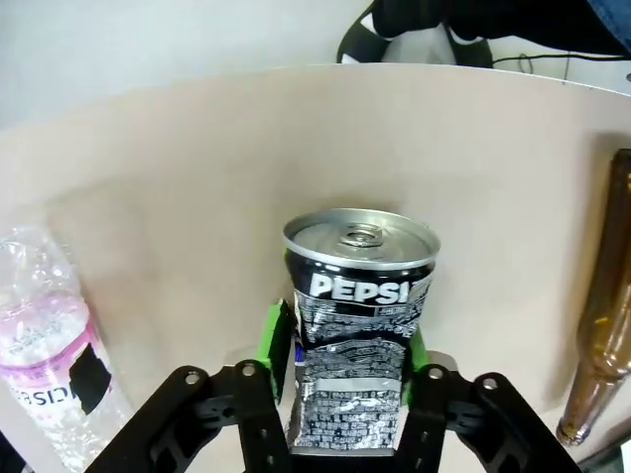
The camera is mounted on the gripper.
From the camera's point of view, how much farther is the point at 426,210 than the point at 385,70?
2 centimeters.
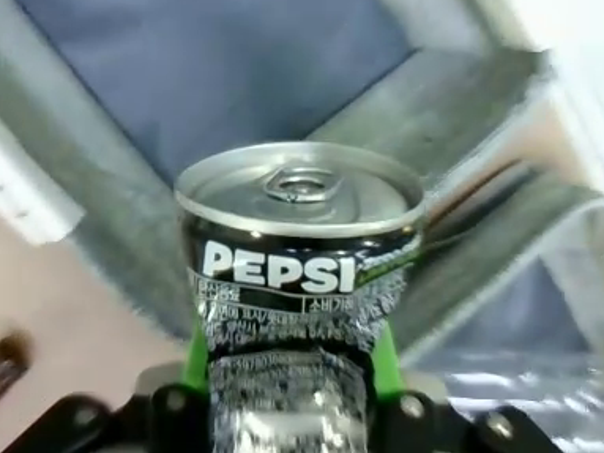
From the camera's point of view, how much farther is the point at 197,114 than the point at 333,368?
22 centimeters.
